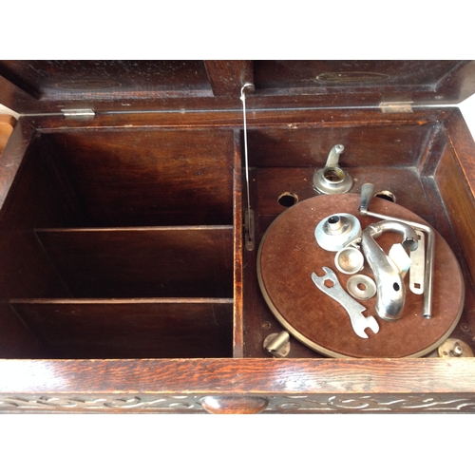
The direct distance between the wooden divider near (132,327) and the brown felt turntable mat near (328,313) works out to 0.319 m.
From the viewpoint of this photo, the wooden divider near (132,327) is 0.994 m away.
In this image, the depth of the brown felt turntable mat is roughly 0.867 m.
As far as I can tell, the metal rod near (245,142) is 0.941 m from the camera.
